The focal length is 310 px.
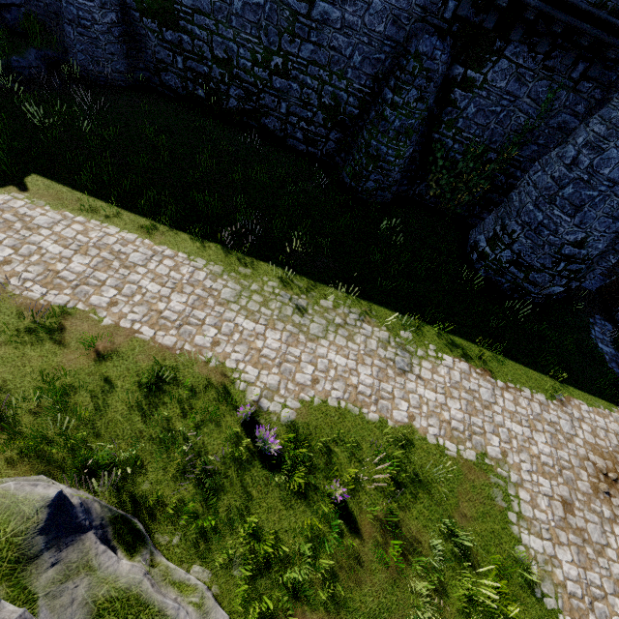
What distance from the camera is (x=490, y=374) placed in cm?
995

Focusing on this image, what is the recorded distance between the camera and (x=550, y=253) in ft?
38.2

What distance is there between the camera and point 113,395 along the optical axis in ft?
21.6

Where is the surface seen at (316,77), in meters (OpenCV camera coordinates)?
(0.31, -9.74, 13.02)

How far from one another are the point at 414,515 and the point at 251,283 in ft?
23.8

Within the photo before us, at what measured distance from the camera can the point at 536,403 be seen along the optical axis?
32.1 feet

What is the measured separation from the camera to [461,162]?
13820 millimetres

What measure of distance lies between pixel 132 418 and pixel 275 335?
151 inches

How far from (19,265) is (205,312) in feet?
15.3

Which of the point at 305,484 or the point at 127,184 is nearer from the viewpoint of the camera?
the point at 305,484

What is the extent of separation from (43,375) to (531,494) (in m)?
11.7

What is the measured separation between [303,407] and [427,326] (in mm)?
5340

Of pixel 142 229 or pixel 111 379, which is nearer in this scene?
pixel 111 379

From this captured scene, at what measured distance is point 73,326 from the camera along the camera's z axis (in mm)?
7266

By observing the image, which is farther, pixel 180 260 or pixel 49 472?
pixel 180 260

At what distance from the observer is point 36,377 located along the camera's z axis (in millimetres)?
6227

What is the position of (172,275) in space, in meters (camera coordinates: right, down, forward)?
(-3.92, -0.98, 8.88)

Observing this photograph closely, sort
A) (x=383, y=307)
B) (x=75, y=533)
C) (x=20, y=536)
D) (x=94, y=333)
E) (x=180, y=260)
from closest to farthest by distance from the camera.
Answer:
(x=20, y=536)
(x=75, y=533)
(x=94, y=333)
(x=180, y=260)
(x=383, y=307)

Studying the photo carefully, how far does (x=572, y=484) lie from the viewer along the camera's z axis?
846cm

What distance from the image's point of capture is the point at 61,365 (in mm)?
6625

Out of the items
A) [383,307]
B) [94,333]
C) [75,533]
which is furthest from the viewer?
[383,307]

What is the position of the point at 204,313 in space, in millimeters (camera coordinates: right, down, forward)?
(-2863, 119, 8445)

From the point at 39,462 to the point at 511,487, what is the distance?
10.4 meters
